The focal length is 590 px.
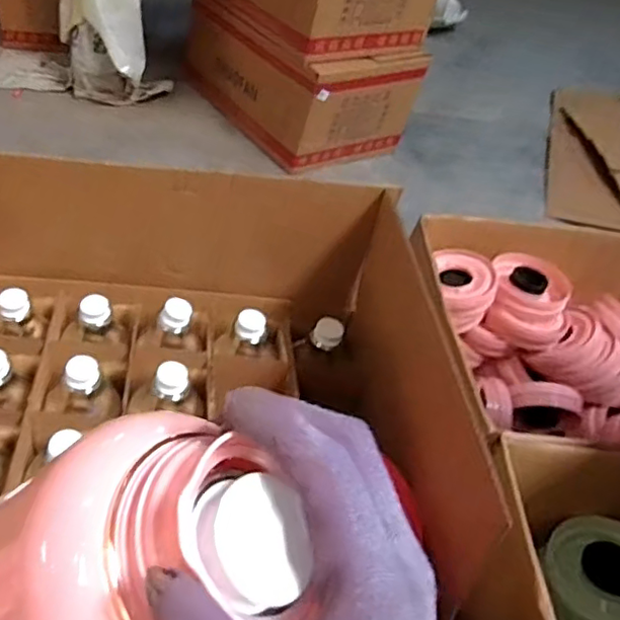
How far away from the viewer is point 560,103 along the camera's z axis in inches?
99.52

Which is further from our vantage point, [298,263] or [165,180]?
[298,263]

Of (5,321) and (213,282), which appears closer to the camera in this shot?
(5,321)

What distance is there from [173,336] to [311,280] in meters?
0.235

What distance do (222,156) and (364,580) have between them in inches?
68.13

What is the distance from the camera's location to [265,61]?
169.7 centimetres

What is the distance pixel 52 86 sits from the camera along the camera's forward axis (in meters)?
1.842

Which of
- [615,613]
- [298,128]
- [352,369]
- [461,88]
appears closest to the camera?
[615,613]

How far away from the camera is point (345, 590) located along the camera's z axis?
193 millimetres

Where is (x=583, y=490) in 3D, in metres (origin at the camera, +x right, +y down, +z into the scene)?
(0.310, 0.207, 0.784)

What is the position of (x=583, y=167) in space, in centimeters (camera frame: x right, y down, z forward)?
(88.2, -48.4, 211.4)

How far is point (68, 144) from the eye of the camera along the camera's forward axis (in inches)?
65.52

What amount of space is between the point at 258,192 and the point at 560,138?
1.797 meters

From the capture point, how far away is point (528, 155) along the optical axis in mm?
2254

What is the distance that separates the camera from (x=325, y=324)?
953 millimetres

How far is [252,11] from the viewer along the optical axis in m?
1.654

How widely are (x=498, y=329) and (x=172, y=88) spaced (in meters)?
1.407

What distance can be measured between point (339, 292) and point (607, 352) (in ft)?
1.553

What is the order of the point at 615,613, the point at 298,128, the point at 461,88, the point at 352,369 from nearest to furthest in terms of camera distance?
1. the point at 615,613
2. the point at 352,369
3. the point at 298,128
4. the point at 461,88

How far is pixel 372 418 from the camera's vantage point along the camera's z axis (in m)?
0.910

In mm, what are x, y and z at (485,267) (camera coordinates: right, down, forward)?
(287, -77, 1064)

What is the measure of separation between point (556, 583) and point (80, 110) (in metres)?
1.738
